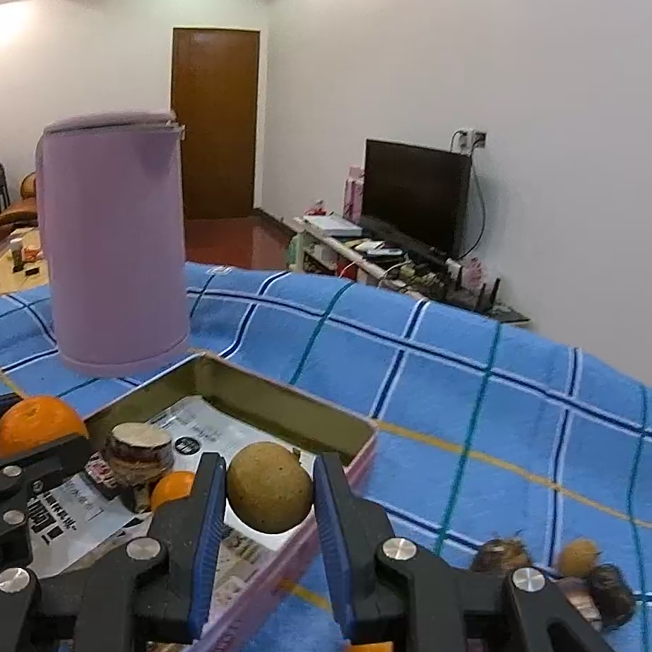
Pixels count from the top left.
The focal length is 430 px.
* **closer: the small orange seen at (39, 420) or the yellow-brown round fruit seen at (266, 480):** The yellow-brown round fruit.
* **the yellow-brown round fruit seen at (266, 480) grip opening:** 22 mm.
